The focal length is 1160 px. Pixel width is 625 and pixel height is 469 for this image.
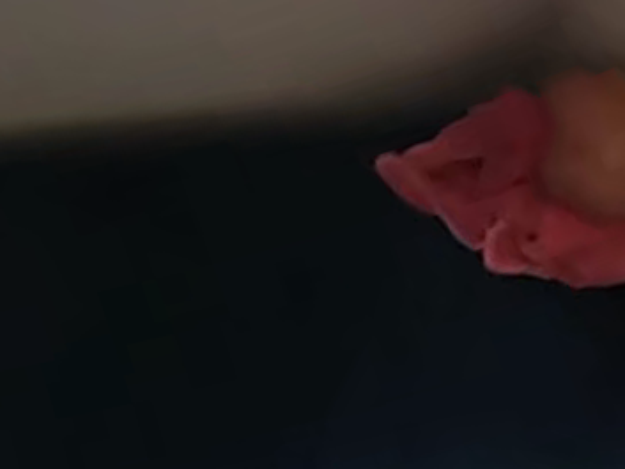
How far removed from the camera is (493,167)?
634mm

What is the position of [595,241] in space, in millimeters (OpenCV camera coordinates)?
(145, 4, 600)

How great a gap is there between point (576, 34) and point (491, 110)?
0.199 ft

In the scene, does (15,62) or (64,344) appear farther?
(64,344)

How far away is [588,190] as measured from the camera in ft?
1.834

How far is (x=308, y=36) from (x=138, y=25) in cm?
9.0

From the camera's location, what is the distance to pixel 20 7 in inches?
23.15

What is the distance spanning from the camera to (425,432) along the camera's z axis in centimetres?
66.4

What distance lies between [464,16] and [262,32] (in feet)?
0.348

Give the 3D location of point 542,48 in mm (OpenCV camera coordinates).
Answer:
(124, -100, 626)

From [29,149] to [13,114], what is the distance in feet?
0.101

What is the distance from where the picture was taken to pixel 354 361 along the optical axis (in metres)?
0.685

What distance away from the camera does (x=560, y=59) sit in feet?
2.066

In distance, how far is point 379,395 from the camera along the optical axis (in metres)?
0.679

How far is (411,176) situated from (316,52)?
8.7cm

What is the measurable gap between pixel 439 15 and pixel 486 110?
0.067 meters

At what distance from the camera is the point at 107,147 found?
0.687 metres

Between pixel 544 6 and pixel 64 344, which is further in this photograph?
pixel 64 344

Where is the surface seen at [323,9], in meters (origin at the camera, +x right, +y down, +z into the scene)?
(0.005, -0.116, 0.596)

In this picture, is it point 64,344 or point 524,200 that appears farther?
point 64,344

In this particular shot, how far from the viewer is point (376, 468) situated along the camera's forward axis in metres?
0.655
